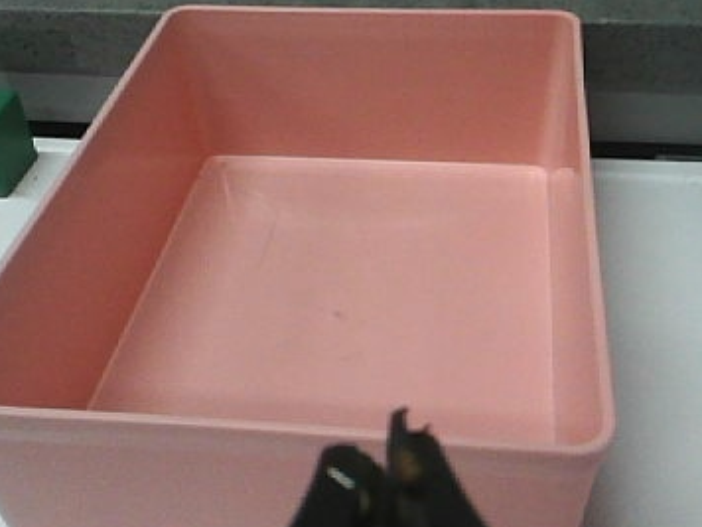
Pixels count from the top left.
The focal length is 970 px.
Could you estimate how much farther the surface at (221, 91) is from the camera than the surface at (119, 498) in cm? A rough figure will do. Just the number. 24
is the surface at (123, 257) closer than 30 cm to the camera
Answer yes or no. No
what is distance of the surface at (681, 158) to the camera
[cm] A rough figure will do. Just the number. 62
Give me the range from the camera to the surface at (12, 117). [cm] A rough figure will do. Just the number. 61
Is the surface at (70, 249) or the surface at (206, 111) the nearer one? surface at (70, 249)
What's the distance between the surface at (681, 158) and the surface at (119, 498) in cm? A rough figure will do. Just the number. 42
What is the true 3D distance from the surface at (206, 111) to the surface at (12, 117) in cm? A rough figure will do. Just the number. 12
